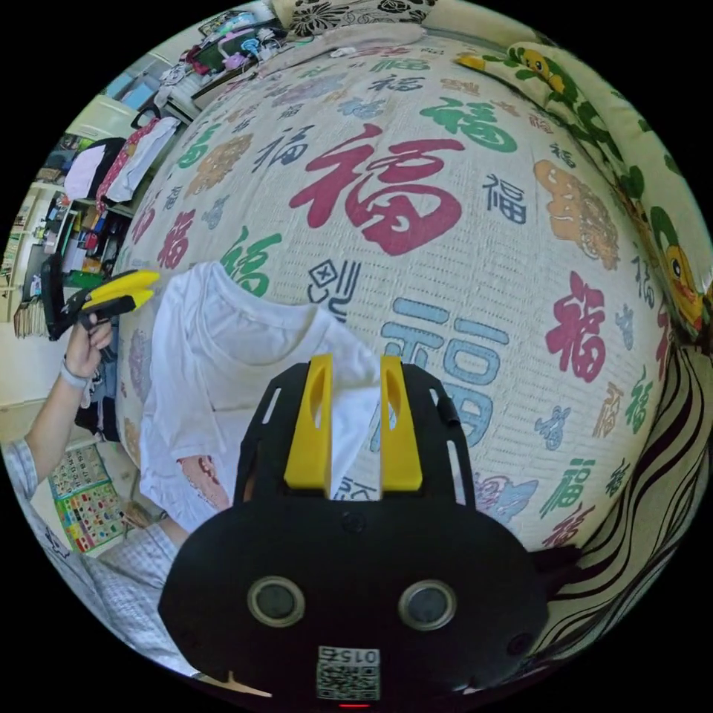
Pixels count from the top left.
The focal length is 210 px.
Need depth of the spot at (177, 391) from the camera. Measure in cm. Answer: 27.1 centimeters
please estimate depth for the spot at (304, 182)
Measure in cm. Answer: 20.0 centimeters
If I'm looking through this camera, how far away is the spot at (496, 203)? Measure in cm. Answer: 16.1 centimeters
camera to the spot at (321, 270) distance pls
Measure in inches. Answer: 8.0 inches
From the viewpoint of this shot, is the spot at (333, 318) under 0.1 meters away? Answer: No
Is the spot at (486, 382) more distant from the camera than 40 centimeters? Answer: No
